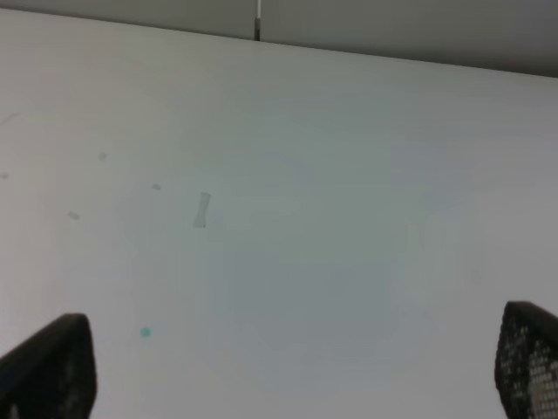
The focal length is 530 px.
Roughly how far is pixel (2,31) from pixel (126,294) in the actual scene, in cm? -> 40.1 centimeters
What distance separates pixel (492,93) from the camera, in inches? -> 24.5 inches
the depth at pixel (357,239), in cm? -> 47.1 centimeters
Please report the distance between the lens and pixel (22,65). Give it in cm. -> 59.1 centimeters
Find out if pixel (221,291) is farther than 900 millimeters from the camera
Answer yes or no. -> no
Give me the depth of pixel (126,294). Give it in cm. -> 41.9 centimeters
